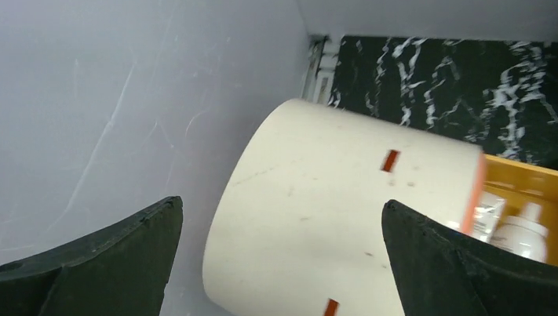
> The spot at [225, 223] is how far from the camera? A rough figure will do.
Somewhere near 26 cm.
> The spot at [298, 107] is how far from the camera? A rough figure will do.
Somewhere near 30 cm.
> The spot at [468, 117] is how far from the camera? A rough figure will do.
Somewhere near 46 cm.
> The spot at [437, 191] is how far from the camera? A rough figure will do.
Somewhere near 22 cm.
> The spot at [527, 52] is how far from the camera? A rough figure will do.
Somewhere near 47 cm.
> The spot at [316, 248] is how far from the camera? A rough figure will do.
Somewhere near 23 cm.
